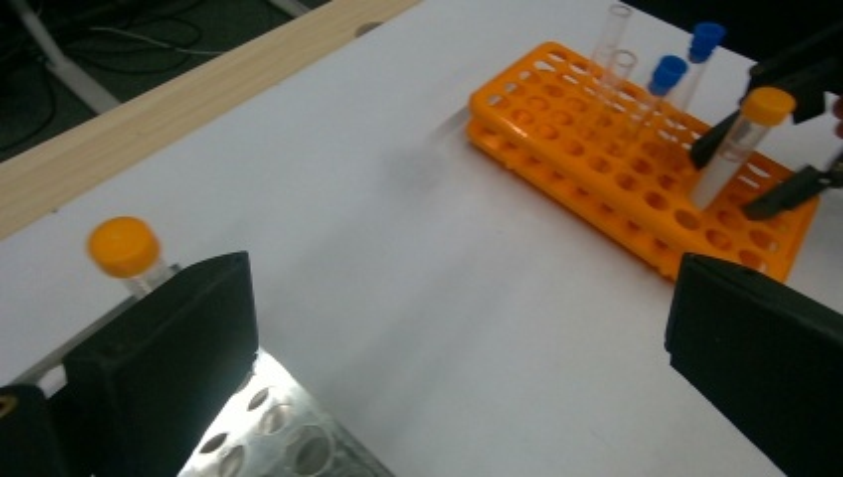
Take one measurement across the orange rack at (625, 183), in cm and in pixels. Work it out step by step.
Physical size ≈ 24.1 cm
Opposite edges: (481, 88), (793, 259)
Apparent size = √((793 − 481)² + (259 − 88)²) = 356 px
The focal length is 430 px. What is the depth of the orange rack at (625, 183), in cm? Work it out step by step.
Depth = focal length × physical size / apparent size = 430 × 24.1 / 356 = 29.1 cm
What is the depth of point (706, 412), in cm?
26.6
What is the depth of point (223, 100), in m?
0.406
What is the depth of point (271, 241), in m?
0.304
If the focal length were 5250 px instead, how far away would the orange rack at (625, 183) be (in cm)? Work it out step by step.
Depth = focal length × physical size / apparent size = 5250 × 24.1 / 356 = 355.4 cm
